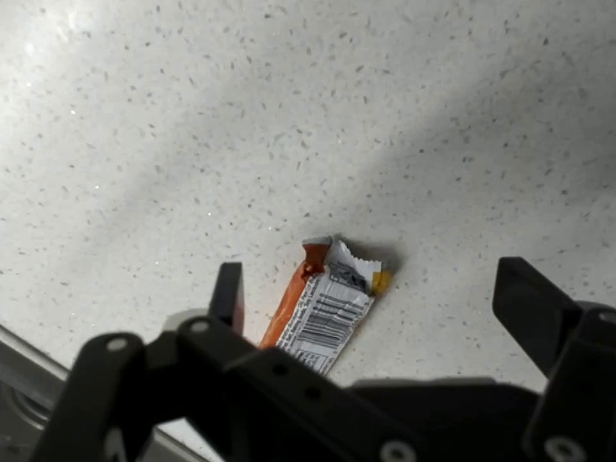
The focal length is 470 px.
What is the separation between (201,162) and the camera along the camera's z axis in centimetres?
22.4

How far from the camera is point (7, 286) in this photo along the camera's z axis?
26.7 cm

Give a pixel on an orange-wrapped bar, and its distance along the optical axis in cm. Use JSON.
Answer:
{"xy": [323, 315], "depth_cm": 25.1}

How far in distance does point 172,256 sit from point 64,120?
0.086 metres

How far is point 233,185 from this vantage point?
0.229m

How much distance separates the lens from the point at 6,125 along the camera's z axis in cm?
22.1

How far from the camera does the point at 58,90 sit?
212mm

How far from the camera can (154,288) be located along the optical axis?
261 millimetres

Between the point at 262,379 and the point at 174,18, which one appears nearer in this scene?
the point at 262,379

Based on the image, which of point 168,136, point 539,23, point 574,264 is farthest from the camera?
point 574,264

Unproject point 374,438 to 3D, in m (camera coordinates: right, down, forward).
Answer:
(0.010, 0.032, 0.074)

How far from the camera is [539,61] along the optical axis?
0.647 feet

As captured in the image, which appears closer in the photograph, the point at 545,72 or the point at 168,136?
the point at 545,72

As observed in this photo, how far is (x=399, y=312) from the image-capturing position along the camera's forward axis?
0.858ft

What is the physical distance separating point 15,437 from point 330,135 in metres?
0.490

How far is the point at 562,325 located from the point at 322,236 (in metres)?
0.128

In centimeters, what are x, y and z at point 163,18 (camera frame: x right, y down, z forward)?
(-6.1, -9.0, 19.5)

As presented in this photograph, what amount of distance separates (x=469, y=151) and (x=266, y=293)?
0.126 m
